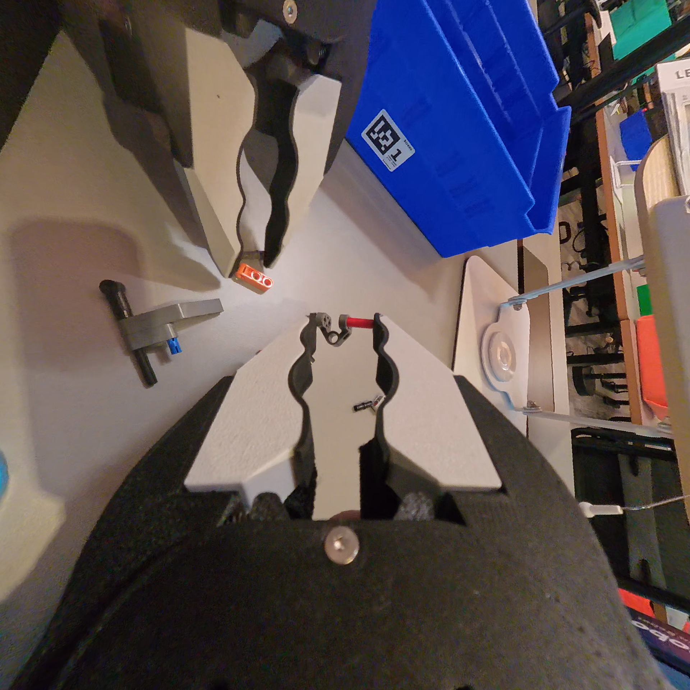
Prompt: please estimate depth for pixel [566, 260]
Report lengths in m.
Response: 2.259 m from the camera.

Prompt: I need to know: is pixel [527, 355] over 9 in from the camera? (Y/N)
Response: Y.

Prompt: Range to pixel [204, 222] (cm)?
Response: Pixel [204, 222] sits about 13.8 cm away.

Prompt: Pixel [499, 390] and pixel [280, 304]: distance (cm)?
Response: Around 28.4 cm, point to point.

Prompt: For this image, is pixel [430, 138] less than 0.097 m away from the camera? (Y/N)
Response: N.

